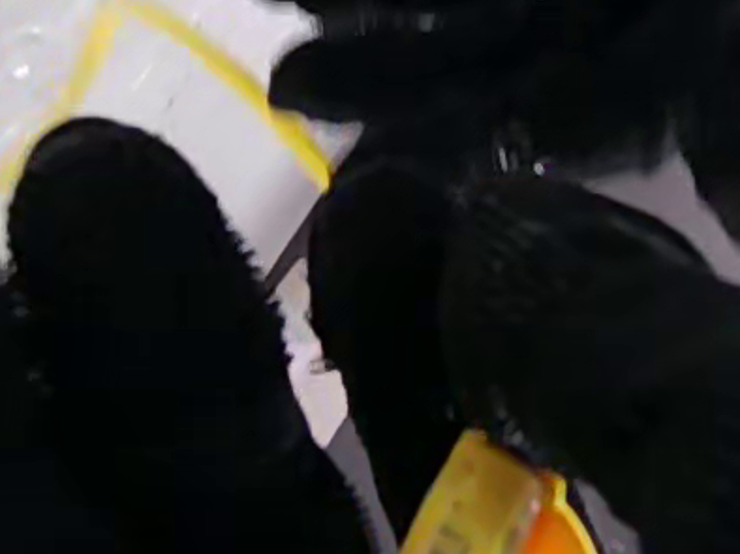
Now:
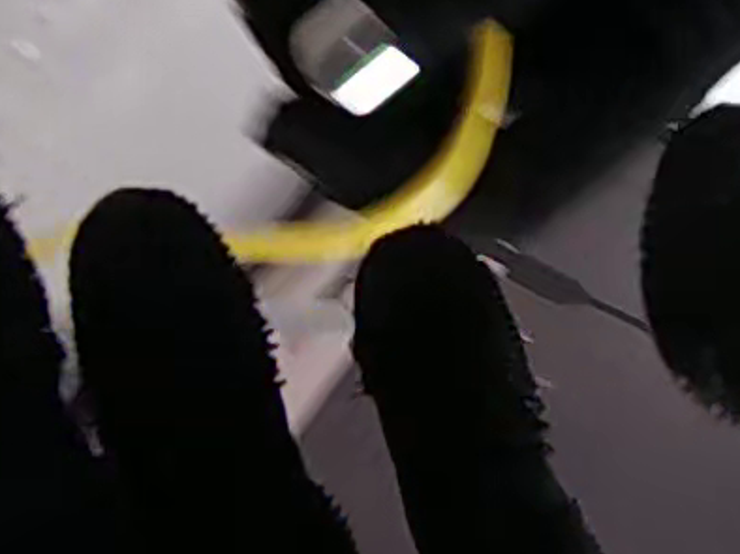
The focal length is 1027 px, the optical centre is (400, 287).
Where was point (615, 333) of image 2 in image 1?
hidden
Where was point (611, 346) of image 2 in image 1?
hidden
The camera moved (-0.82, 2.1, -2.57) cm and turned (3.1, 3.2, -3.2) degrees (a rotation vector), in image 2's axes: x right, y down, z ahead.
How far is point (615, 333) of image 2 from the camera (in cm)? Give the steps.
Same point in image 1: hidden, so can't triangulate
Estimated depth ≈ 90.9 cm
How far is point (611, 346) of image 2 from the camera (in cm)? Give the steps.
Same point in image 1: hidden, so can't triangulate
Estimated depth ≈ 89.7 cm
